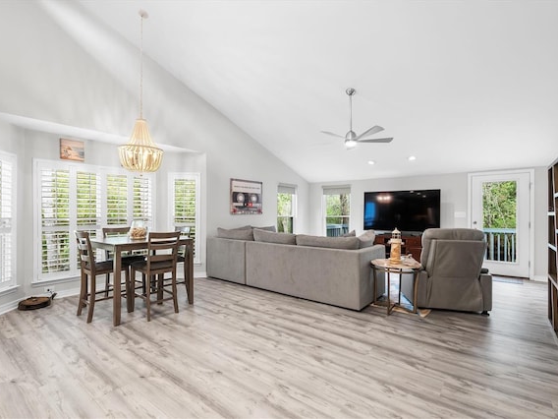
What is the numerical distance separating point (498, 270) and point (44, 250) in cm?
781

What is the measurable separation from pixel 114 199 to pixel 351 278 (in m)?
3.84

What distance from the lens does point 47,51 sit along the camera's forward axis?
12.1 ft

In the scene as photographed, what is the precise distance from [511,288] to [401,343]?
3340mm

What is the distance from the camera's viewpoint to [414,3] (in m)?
3.00

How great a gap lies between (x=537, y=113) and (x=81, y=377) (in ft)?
19.6

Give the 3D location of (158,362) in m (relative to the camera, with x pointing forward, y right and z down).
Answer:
(2.43, -1.00, 1.26)

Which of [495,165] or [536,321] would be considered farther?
[495,165]

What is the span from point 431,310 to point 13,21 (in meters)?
6.09

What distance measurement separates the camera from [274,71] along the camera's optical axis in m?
4.39

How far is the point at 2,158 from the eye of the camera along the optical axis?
11.6 ft

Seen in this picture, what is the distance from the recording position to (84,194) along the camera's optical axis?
4.43 metres

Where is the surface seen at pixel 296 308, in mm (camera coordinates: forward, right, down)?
(3843, 216, 1269)

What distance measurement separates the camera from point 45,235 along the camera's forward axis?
13.4 ft

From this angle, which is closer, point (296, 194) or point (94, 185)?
point (94, 185)

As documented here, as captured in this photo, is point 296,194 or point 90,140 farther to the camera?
point 296,194

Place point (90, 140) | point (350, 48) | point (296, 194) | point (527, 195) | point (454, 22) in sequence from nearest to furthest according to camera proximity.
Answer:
point (454, 22)
point (350, 48)
point (90, 140)
point (527, 195)
point (296, 194)

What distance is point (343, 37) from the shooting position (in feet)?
11.7

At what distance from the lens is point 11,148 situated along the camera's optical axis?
12.1ft

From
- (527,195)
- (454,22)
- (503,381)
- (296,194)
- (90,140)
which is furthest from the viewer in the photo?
(296,194)

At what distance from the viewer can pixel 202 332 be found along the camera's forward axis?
119 inches

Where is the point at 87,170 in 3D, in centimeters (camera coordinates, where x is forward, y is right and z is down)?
(446, -293, -59)

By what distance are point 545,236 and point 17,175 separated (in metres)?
8.40
